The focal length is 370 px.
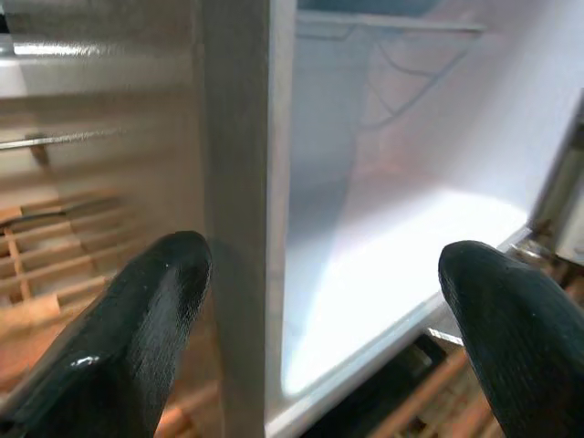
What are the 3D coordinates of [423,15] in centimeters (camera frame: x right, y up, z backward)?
(15.0, 23.7, -42.3)

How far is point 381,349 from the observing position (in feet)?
0.848

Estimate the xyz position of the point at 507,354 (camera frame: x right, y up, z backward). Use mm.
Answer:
(41, -26, -71)

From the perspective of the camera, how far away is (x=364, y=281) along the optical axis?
0.300m

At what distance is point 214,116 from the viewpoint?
110 mm

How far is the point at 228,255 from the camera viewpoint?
0.139m

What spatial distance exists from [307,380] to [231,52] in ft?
0.598

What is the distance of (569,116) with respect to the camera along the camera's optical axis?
1.175 feet

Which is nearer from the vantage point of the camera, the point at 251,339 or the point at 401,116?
the point at 251,339

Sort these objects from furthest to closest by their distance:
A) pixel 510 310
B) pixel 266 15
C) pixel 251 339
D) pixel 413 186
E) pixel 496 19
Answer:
1. pixel 413 186
2. pixel 496 19
3. pixel 251 339
4. pixel 266 15
5. pixel 510 310

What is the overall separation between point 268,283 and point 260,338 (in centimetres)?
3.2

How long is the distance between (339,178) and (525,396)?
1.336 feet

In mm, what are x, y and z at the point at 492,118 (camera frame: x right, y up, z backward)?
(221, 114, -408)

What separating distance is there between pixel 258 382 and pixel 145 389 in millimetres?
118

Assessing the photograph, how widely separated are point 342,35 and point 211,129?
33.2cm

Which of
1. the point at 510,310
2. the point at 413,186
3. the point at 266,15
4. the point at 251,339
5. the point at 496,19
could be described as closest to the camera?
the point at 510,310

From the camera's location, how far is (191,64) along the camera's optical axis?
10.6 cm

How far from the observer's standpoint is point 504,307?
0.073m

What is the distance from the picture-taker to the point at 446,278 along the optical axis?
0.318 ft

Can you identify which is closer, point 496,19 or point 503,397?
point 503,397

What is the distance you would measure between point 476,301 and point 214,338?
129mm

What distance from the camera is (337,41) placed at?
0.388 meters
